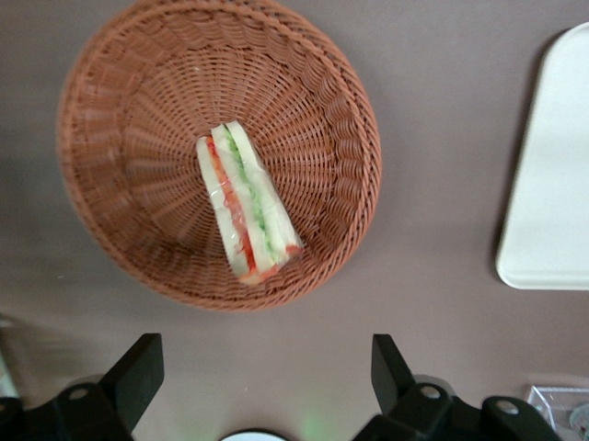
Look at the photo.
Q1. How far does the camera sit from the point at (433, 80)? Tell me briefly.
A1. The point at (433, 80) sits 0.336 m from the camera.

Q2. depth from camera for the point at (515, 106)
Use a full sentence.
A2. The camera sees the point at (515, 106) at a depth of 0.341 m.

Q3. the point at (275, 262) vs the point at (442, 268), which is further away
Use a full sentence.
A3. Measured from the camera, the farther of the point at (275, 262) and the point at (442, 268) is the point at (442, 268).

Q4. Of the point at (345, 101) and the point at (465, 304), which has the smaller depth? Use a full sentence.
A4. Between the point at (345, 101) and the point at (465, 304), the one more in the foreground is the point at (345, 101).

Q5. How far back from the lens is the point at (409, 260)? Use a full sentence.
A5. The point at (409, 260) appears at a camera distance of 0.408 m.

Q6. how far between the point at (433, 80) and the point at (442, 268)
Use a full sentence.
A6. distance from the point at (433, 80) to the point at (442, 268) is roughly 0.205 m

